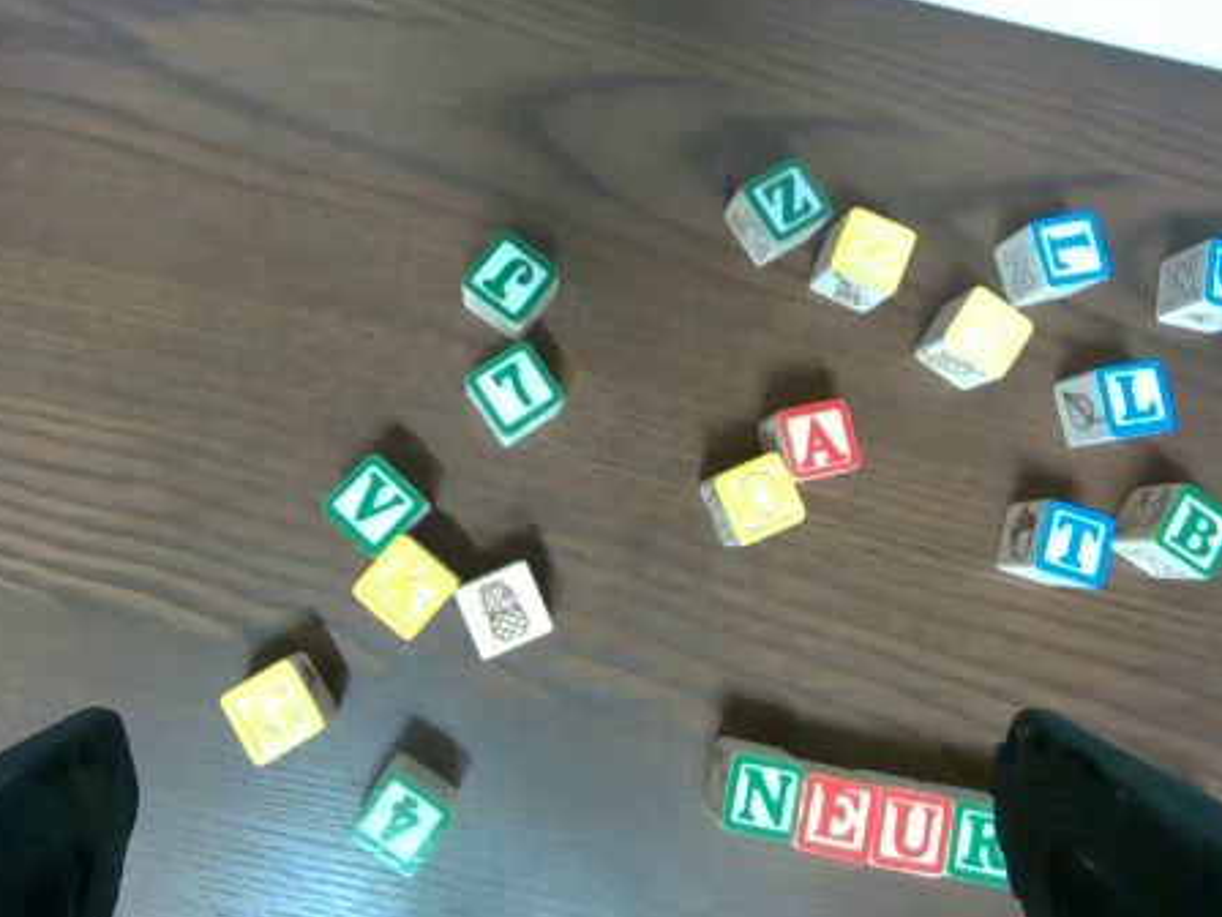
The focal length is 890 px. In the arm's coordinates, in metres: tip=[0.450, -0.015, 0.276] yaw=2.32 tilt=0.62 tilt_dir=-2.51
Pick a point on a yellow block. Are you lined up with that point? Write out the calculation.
Yellow block: at (405, 585)
Spot straight below the gripper: (497, 636)
Offset right in the picture ≈ -0.037 m
Offset up in the picture ≈ 0.019 m
Picture right, in the arm's axes = (cos(yaw), sin(yaw)) = (cos(2.32), sin(2.32)) = (-0.681, 0.732)
Picture up, in the arm's axes = (-sin(yaw), cos(yaw)) = (-0.732, -0.681)
Move = offset right · picture right + offset up · picture up = -0.037 · (-0.681, 0.732) + 0.019 · (-0.732, -0.681) = (0.011, -0.040) m
Goal = tip + move = (0.450, -0.015) + (0.011, -0.040) = (0.461, -0.055) m
Distance to move = √(0.011² + (-0.040)²) = 0.041 m
Lined up (within 0.02 m)? 0.041 ≥ 0.02, so no
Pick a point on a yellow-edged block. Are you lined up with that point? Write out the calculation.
Yellow-edged block: at (279, 705)
Spot straight below the gripper: (497, 636)
Offset right in the picture ≈ -0.083 m
Offset up in the picture ≈ -0.026 m
Picture right, in the arm's axes = (cos(yaw), sin(yaw)) = (cos(2.32), sin(2.32)) = (-0.681, 0.732)
Picture up, in the arm's axes = (-sin(yaw), cos(yaw)) = (-0.732, -0.681)
Move = offset right · picture right + offset up · picture up = -0.083 · (-0.681, 0.732) + (-0.026) · (-0.732, -0.681) = (0.076, -0.043) m
Goal = tip + move = (0.450, -0.015) + (0.076, -0.043) = (0.526, -0.058) m
Distance to move = √(0.076² + (-0.043)²) = 0.087 m
Lined up (within 0.02 m)? 0.087 ≥ 0.02, so no
